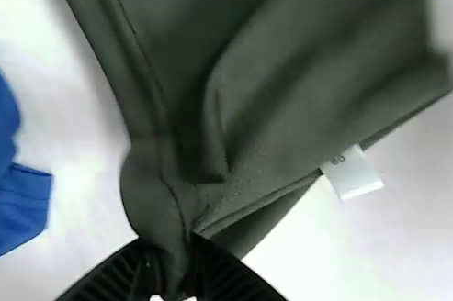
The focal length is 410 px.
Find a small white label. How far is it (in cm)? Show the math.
Pixel: (349, 172)
Endpoints: (338, 155), (362, 192)
Size in the image = sqrt((362 - 338)^2 + (192 - 155)^2) = 44 px
Real size: about 1.9 cm
Depth = focal length * real size / size in the image = 410 * 1.9 / 44 = 17.7 cm
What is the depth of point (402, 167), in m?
0.186
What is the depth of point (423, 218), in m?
0.198
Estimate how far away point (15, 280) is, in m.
0.212
